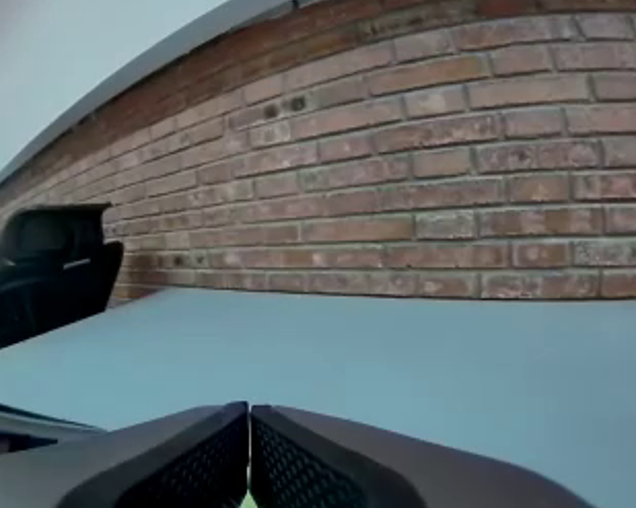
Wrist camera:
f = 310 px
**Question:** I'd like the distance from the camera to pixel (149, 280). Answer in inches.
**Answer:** 36.7 inches

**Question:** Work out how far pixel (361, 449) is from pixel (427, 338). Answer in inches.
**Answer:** 16.7 inches

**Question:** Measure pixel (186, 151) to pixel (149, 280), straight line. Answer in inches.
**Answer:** 18.1 inches

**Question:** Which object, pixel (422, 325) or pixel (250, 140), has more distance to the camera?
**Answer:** Pixel (250, 140)

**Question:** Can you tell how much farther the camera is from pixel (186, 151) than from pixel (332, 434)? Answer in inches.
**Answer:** 27.1 inches

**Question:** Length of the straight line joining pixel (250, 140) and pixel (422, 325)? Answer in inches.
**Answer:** 21.4 inches

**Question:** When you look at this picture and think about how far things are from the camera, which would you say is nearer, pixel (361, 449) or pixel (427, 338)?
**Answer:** Pixel (361, 449)

